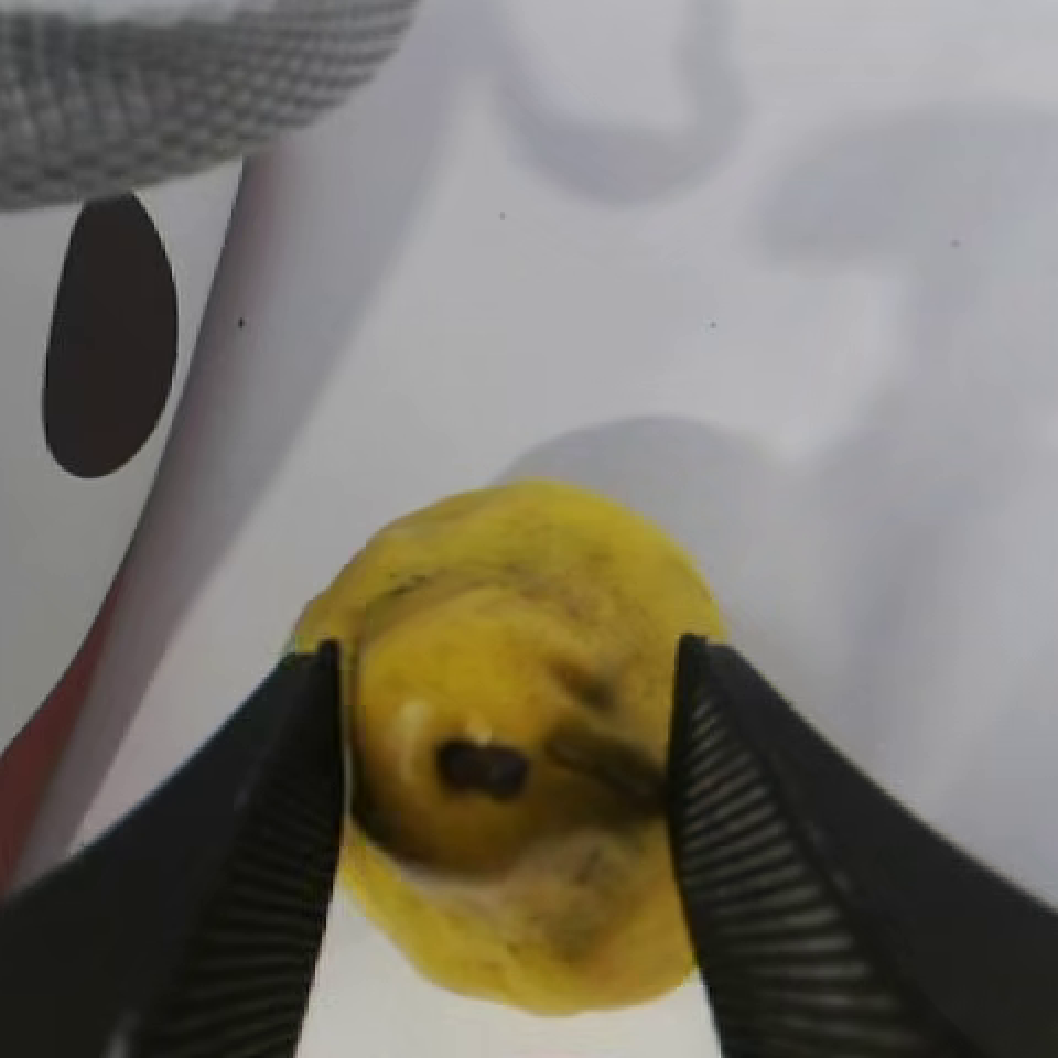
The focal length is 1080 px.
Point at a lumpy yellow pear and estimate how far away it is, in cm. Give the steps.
Location: (508, 563)
Edge pixels: (477, 998), (521, 482)
Size in the image = sqrt((521 - 477)^2 + (998 - 482)^2) = 518 px
True size ≈ 6.7 cm
Depth = focal length * true size / size in the image = 1080 * 6.7 / 518 = 14.0 cm
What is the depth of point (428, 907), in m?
0.129
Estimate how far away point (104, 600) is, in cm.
20.1
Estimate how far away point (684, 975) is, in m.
0.135
